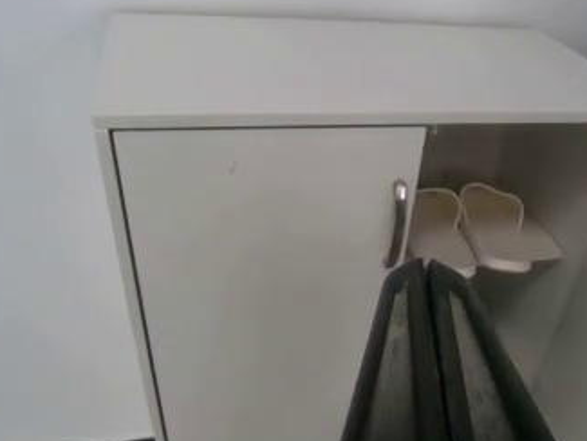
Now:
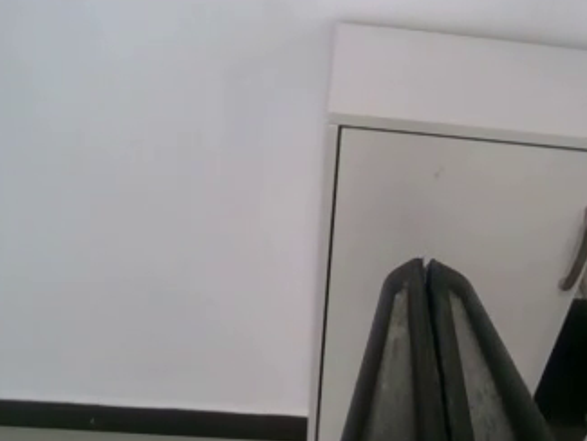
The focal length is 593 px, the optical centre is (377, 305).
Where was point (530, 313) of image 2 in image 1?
[359, 296]
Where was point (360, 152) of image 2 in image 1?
[140, 155]
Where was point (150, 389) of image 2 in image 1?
out of view
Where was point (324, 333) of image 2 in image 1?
[147, 352]
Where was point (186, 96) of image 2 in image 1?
out of view
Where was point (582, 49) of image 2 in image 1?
[379, 23]
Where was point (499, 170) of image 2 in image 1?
[297, 156]
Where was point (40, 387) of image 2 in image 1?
out of view
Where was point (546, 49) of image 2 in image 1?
[342, 25]
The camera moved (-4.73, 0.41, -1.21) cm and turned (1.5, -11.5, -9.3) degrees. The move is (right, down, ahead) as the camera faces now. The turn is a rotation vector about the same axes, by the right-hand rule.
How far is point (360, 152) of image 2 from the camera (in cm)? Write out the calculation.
Same point in image 1: (140, 155)
Lens distortion: small
Corrected for the turn = (140, 155) rotated by (-1.5, 11.5, 9.3) degrees = (294, 154)
Disparity in x = 294 - 360 = -66 px
Pixels from centre = 294 - 377 = -83 px
Depth = (focal length * move right - pixels from centre * move ahead) / disparity = (593 * (-4.73) - (-83) * (-1.21)) / (-66) = (-2804.89 - 100.43) / (-66) = -2905.32 / (-66) = 44.0 cm
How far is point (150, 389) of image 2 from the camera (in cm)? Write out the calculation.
Same point in image 1: out of view, so can't triangulate
Depth by eye ~ 96.4 cm
